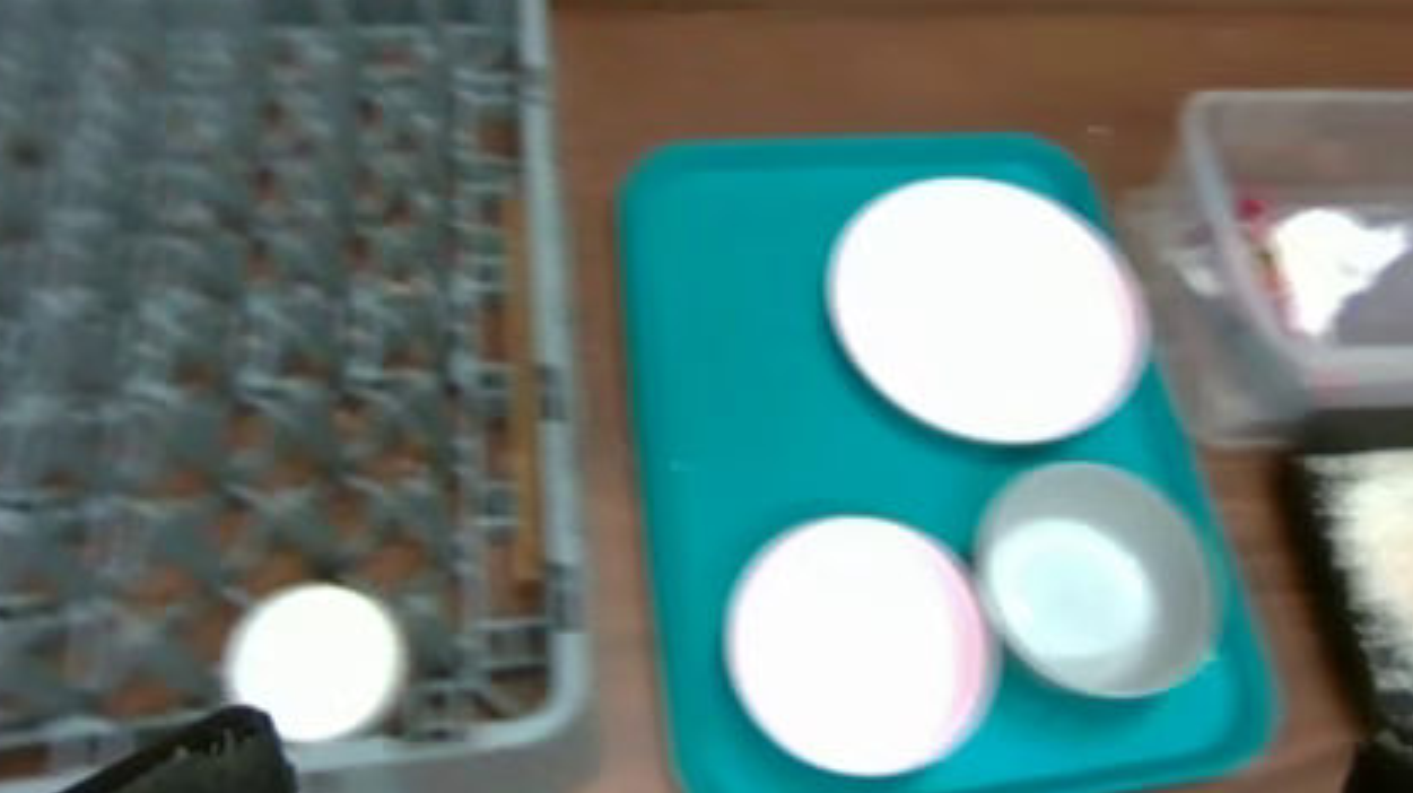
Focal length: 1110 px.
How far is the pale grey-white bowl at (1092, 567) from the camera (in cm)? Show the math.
Real span ~ 11.9 cm
Edge pixels: (1099, 465), (1099, 696)
Apparent span = 696 - 465 = 231 px
Distance from the camera = focal length * real span / apparent span = 1110 * 11.9 / 231 = 57.2 cm
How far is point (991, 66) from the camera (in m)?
0.788
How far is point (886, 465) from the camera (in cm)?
60.6
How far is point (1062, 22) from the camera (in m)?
0.823
